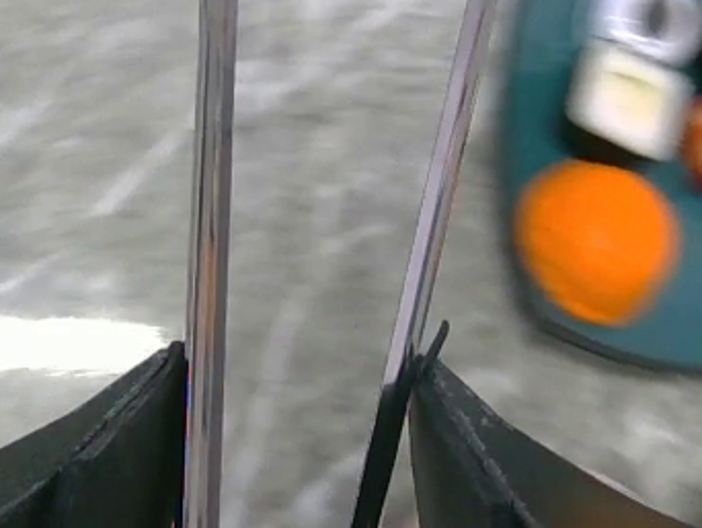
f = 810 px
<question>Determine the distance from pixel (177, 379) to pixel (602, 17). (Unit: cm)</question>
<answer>About 25.7 cm.</answer>
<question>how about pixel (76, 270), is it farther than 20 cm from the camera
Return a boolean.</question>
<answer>True</answer>
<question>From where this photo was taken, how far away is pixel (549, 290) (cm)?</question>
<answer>About 29.8 cm.</answer>
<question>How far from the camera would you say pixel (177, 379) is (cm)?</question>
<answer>About 13.7 cm.</answer>
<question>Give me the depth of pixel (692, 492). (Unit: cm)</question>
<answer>About 32.2 cm.</answer>
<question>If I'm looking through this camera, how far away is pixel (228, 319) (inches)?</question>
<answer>About 11.6 in.</answer>
